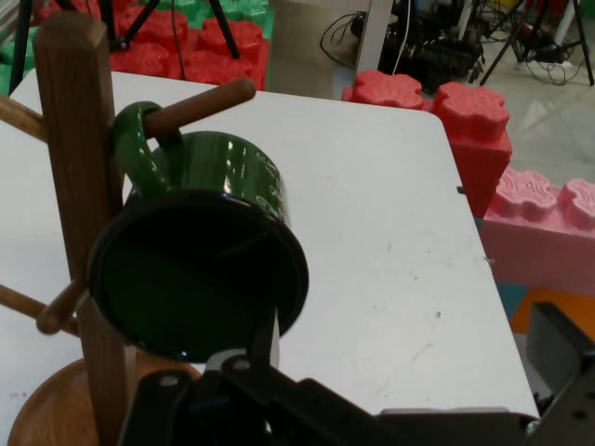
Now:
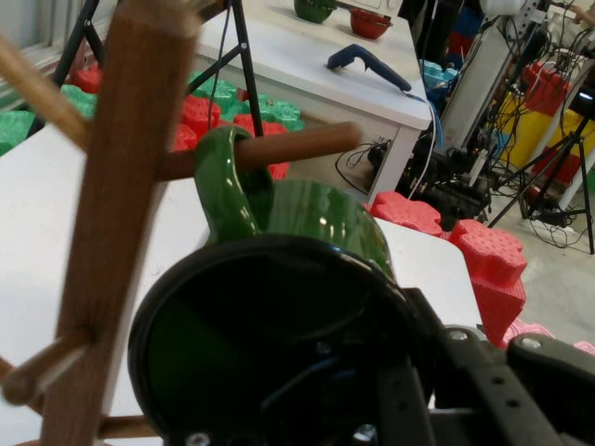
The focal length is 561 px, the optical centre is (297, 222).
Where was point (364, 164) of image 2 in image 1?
[349, 38]
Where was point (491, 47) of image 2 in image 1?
out of view
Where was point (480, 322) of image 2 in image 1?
[460, 184]
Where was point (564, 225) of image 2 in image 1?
[561, 60]
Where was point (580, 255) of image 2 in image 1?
[579, 88]
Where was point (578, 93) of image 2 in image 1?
out of view
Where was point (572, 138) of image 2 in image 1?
out of view
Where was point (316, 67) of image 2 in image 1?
out of view
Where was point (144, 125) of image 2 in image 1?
[83, 118]
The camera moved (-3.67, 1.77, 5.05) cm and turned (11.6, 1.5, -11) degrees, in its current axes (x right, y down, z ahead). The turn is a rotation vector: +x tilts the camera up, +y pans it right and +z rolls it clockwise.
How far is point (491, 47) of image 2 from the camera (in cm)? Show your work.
In image 1: out of view, so can't triangulate
Depth ≈ 197.0 cm
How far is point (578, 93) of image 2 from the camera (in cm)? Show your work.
In image 1: out of view, so can't triangulate
Depth ≈ 259.9 cm
